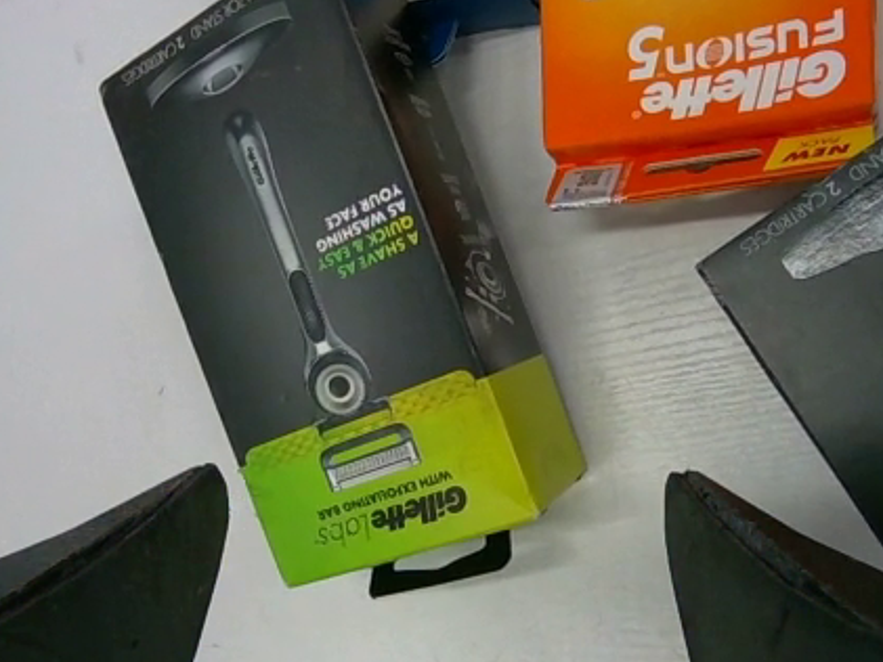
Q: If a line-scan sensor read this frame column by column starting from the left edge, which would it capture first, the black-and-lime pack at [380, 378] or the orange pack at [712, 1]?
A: The black-and-lime pack
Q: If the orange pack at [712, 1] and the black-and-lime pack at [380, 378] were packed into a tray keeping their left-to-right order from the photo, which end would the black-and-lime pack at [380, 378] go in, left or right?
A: Left
